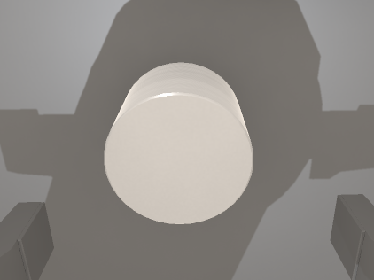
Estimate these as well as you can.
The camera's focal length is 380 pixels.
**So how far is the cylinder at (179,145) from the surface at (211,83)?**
2.1 cm

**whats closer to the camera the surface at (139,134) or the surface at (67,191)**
the surface at (139,134)

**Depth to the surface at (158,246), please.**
15.3 cm

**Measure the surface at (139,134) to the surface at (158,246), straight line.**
7.1 cm

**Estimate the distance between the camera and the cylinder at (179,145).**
9.9 cm

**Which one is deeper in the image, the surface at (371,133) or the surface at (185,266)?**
the surface at (185,266)

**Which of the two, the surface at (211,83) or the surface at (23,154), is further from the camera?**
the surface at (23,154)

